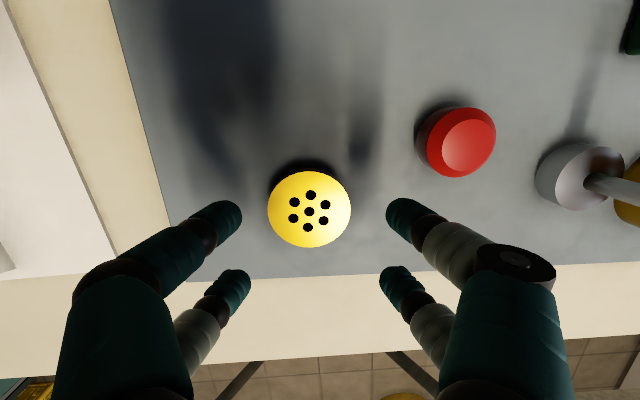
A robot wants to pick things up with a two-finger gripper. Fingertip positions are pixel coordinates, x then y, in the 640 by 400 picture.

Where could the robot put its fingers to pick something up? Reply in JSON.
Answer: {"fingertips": [[256, 203], [363, 204]]}

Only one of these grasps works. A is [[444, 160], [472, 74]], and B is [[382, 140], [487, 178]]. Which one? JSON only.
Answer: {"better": "B", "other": "finger_hits_object"}

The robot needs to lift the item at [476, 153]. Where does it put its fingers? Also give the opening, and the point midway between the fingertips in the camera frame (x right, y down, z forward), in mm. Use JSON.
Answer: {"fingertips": [[426, 184], [470, 88]], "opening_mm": 64, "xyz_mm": [82, -39, 168]}

